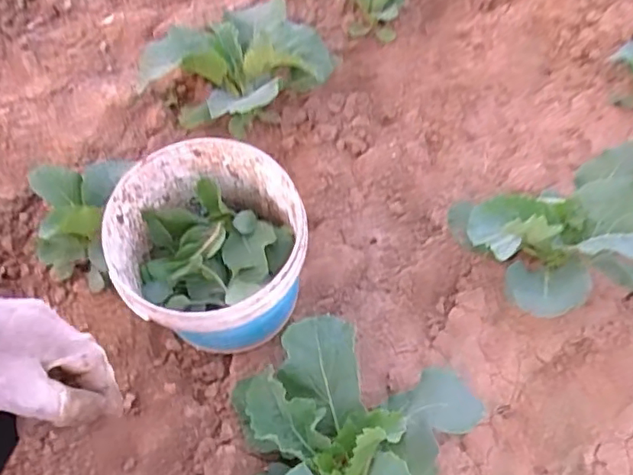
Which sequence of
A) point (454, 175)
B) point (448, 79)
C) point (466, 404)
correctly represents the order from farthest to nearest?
point (448, 79)
point (454, 175)
point (466, 404)

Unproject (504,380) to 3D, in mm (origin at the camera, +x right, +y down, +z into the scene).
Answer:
(236, 180, 711)

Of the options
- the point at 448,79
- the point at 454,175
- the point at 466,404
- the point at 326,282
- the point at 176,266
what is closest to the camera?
the point at 466,404

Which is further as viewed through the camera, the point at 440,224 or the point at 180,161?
the point at 440,224

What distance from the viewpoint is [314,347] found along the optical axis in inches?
25.33

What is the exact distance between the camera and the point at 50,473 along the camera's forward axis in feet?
2.18

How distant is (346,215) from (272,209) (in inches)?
6.71

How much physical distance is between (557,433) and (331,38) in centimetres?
79.1

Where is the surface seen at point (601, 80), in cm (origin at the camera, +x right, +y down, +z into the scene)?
(52.1, -28.5, 106.2)

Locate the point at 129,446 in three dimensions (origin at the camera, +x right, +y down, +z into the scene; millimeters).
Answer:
(-226, 254, 690)

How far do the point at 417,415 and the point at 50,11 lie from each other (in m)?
0.95

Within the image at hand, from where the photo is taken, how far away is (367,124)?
0.99 m

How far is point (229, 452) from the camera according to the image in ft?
2.13

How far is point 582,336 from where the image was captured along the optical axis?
2.447 ft

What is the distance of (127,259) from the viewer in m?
0.67

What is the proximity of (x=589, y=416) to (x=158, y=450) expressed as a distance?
1.758ft

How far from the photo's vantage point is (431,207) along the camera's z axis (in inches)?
34.96

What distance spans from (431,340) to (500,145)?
406mm

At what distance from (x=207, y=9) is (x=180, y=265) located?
0.59 m

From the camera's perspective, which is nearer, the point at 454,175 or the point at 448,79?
the point at 454,175

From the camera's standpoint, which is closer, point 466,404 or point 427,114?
point 466,404

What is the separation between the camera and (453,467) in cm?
66.0

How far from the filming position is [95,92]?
91.8 centimetres
